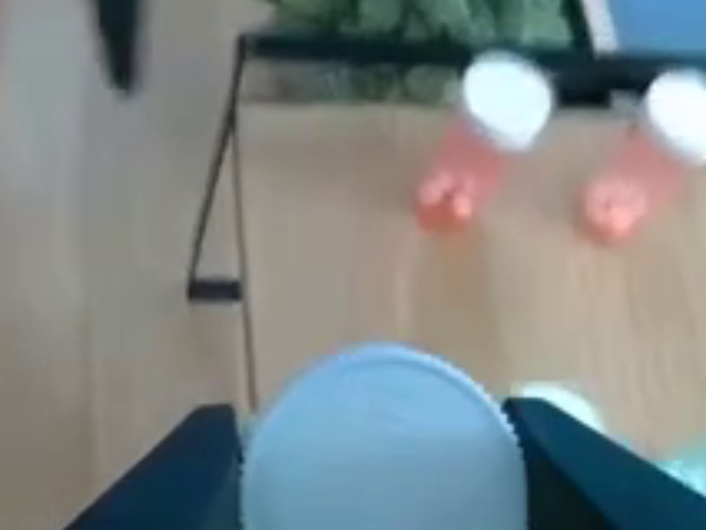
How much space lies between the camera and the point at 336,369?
99 millimetres

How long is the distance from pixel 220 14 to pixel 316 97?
20.4 centimetres

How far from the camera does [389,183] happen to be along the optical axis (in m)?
0.366

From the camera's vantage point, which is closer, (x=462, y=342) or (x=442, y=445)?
(x=442, y=445)

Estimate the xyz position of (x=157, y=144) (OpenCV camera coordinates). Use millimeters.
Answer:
(-98, -60, 527)

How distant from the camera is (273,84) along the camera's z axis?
1.281 feet

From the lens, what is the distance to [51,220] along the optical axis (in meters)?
0.494

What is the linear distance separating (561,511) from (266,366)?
0.790 feet

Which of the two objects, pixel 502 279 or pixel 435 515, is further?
pixel 502 279

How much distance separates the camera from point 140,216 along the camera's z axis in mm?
506

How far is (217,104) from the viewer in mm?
546

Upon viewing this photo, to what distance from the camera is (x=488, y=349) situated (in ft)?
1.142

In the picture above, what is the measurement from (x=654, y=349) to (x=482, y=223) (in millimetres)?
70

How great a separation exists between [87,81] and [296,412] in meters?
0.469

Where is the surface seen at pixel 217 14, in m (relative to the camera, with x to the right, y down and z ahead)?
(-0.074, -0.135, 0.573)

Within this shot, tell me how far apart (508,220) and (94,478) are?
0.675ft

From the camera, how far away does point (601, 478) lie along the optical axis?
0.088m

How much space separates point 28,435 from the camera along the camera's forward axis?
0.445m

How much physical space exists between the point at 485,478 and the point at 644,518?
0.066ft

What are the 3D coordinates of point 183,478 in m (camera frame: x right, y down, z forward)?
(-0.014, 0.017, 0.085)
